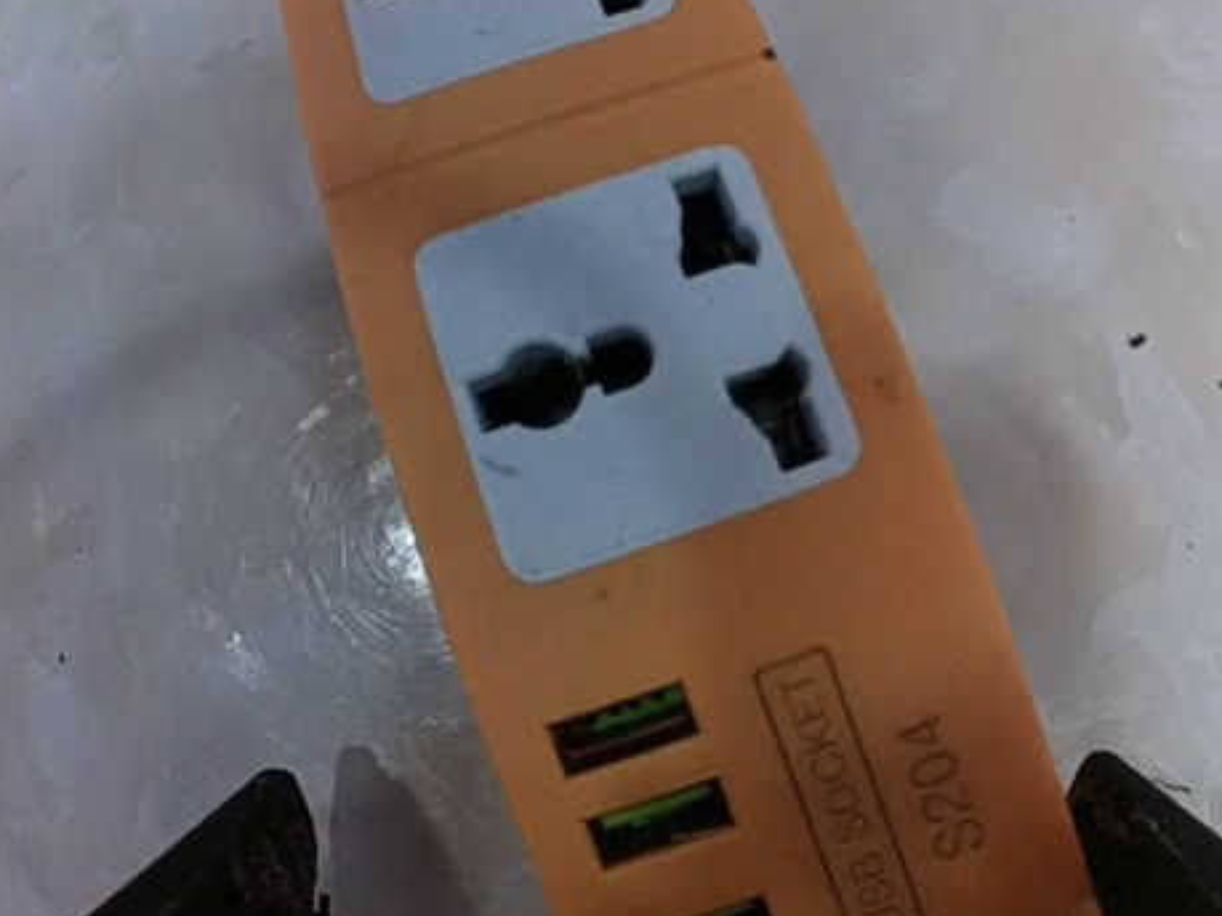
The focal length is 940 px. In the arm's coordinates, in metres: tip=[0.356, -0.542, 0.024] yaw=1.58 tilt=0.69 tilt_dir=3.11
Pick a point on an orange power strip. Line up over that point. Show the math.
Orange power strip: pixel (720, 605)
Spot straight below the gripper: (685, 821)
Offset right in the picture ≈ 0.003 m
Offset up in the picture ≈ 0.025 m
Picture right, in the arm's axes = (cos(yaw), sin(yaw)) = (cos(1.58), sin(1.58)) = (-0.009, 1.000)
Picture up, in the arm's axes = (-sin(yaw), cos(yaw)) = (-1.000, -0.009)
Move = offset right * picture right + offset up * picture up = 0.003 * (-0.009, 1.000) + 0.025 * (-1.000, -0.009) = (-0.025, 0.003) m
Target = tip + move = (0.356, -0.542) + (-0.025, 0.003) = (0.331, -0.539) m
Length of the move = sqrt((-0.025)^2 + 0.003^2) = 0.025 m
Lined up before moving (within 0.02 m)? 0.025 >= 0.02, so no
